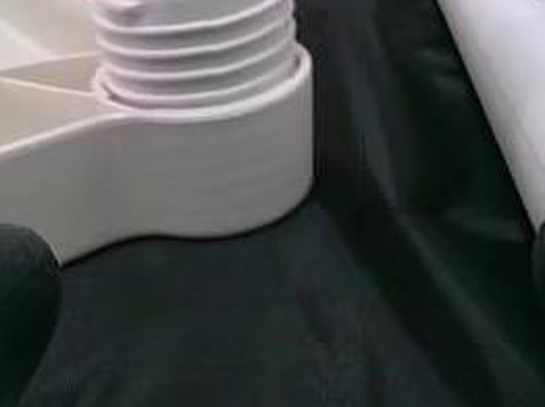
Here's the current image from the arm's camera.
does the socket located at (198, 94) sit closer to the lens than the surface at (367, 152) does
Yes.
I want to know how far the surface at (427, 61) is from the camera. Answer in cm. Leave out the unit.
26.6
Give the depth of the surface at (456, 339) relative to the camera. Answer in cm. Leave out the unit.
16.0
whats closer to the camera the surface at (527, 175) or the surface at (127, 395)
surface at (127, 395)
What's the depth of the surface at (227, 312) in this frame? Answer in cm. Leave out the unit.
17.2
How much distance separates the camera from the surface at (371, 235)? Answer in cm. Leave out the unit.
19.2
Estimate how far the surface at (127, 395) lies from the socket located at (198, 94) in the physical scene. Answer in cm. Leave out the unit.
6.4
